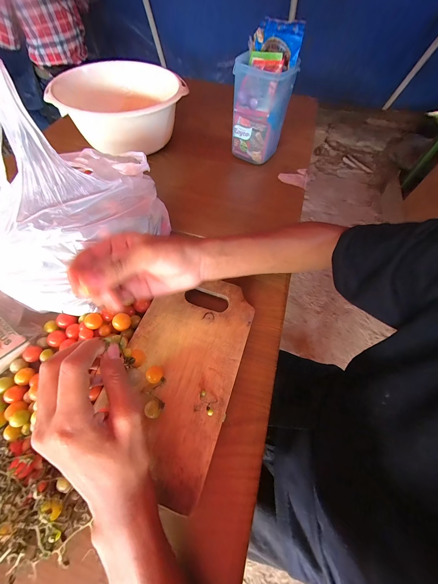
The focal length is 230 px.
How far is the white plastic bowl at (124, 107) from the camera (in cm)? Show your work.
Edges: (44, 91), (188, 91)
Actual size ≈ 30.0 cm
Apparent size = 188 − 44 = 144 px
Distance = focal length × actual size / apparent size = 230 × 30.0 / 144 = 47.9 cm
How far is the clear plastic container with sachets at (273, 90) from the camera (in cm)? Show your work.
Edges: (280, 19), (241, 159)
Actual size ≈ 27.2 cm
Apparent size = √((280 − 241)² + (159 − 19)²) = 145 px
Distance = focal length × actual size / apparent size = 230 × 27.2 / 145 = 43.1 cm
